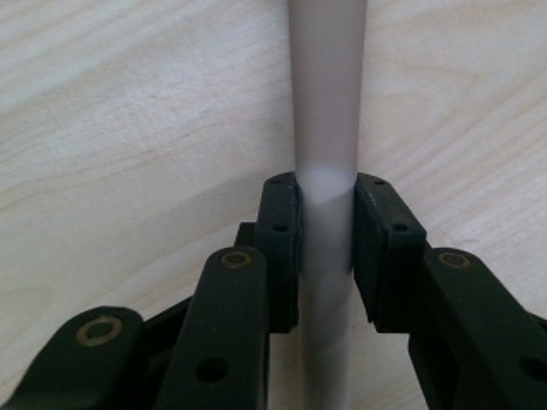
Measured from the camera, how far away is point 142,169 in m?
0.114

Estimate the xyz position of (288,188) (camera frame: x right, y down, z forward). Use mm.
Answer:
(4, -4, 92)

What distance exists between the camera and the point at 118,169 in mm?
114

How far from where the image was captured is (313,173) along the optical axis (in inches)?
3.58

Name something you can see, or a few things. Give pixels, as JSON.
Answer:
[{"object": "pale handle", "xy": [325, 128]}]

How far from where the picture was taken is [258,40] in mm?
112

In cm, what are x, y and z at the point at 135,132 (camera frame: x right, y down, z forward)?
(-4.1, -2.2, 11.4)

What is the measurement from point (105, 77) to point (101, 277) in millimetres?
60

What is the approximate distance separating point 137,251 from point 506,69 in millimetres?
125

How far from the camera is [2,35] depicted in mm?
116

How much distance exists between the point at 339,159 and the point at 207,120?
0.147 ft

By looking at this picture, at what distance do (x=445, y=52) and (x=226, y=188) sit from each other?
7.8cm

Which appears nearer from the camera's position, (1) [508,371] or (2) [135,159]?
(1) [508,371]

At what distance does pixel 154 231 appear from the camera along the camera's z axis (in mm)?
114

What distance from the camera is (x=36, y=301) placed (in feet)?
0.382

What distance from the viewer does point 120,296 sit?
115 mm
